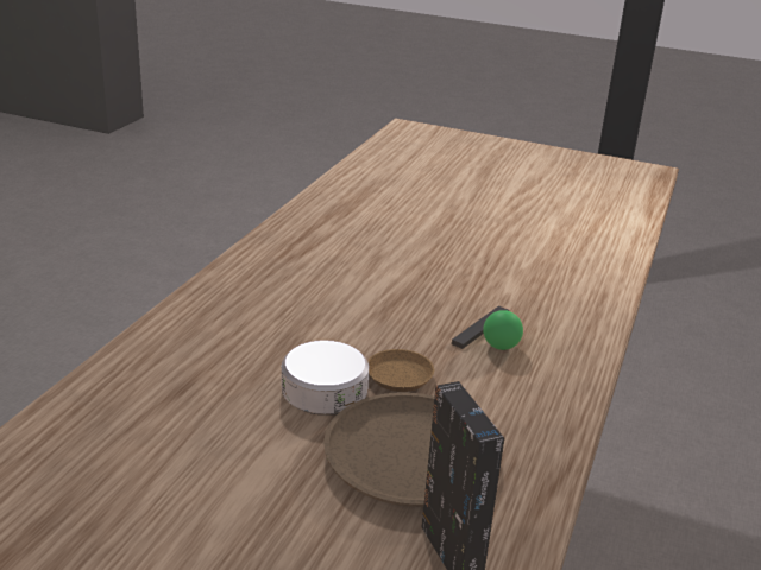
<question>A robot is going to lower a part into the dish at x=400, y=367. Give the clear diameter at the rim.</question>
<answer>approximately 6.6 centimetres</answer>
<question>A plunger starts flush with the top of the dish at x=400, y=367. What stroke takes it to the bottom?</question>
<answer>approximately 0.8 centimetres</answer>
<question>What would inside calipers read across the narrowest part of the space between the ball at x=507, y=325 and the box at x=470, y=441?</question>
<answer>approximately 26.5 centimetres</answer>
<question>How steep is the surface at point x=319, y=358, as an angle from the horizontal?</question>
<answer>approximately 0 deg</answer>
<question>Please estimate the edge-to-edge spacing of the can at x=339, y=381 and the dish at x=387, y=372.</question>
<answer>approximately 0.5 centimetres</answer>
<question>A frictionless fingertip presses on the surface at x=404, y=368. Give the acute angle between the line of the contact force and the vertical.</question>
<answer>approximately 0 deg</answer>
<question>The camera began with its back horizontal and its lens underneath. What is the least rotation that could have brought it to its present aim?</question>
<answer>approximately 61 deg</answer>
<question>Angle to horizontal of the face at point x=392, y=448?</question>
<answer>approximately 0 deg</answer>
